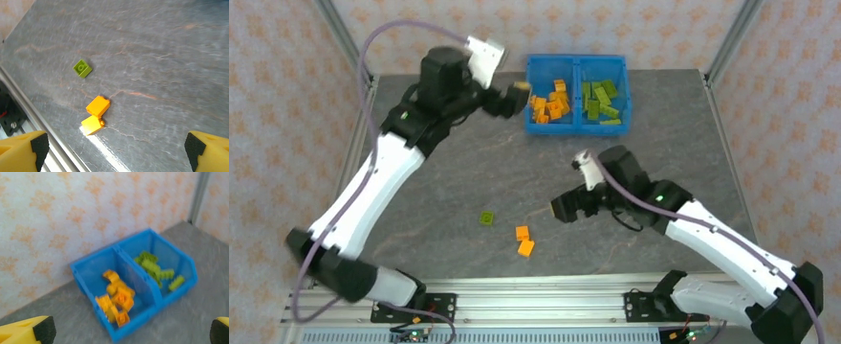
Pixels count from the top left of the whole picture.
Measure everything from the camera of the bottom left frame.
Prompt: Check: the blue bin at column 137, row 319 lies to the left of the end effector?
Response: no

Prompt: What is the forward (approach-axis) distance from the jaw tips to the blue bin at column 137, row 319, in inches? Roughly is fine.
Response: approx. 10 inches

